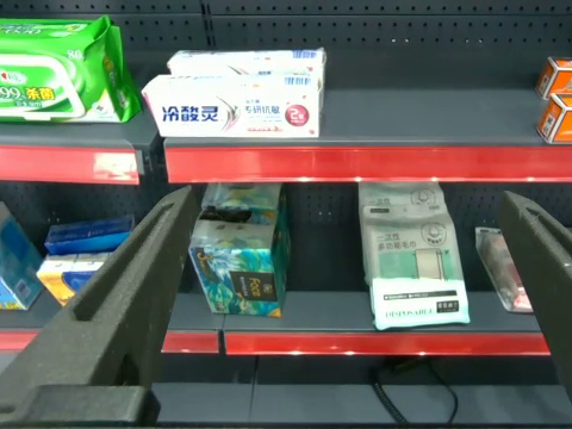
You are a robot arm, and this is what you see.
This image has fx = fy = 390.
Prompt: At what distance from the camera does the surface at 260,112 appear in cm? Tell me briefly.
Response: About 44.2 centimeters.

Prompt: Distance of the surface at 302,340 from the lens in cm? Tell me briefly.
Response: About 70.5 centimeters.

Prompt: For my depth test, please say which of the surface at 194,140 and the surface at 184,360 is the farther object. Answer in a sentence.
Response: My answer is the surface at 184,360.

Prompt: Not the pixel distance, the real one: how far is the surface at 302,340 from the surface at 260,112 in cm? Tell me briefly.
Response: Estimated: 43.6 centimeters.

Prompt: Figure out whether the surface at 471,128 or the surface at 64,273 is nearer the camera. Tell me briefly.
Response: Looks like the surface at 471,128.

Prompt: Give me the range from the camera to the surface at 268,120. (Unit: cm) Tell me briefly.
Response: 44.7 centimeters from the camera.

